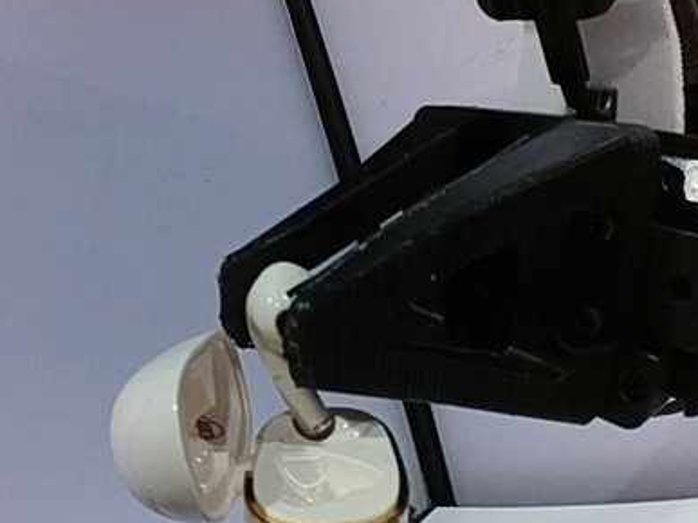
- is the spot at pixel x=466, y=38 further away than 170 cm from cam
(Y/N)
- N
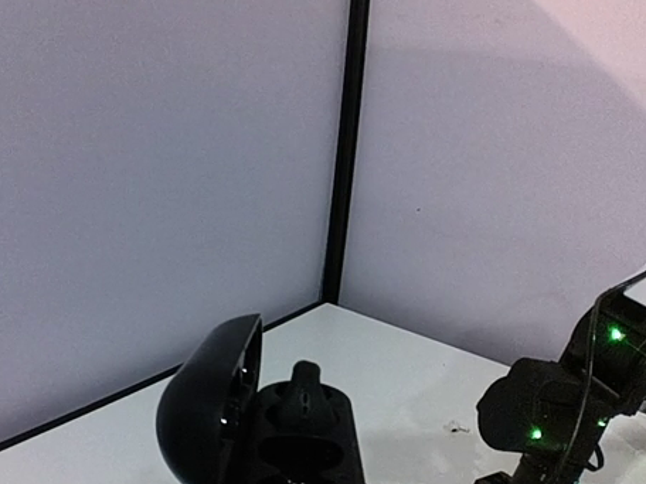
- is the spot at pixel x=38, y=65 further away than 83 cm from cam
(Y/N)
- N
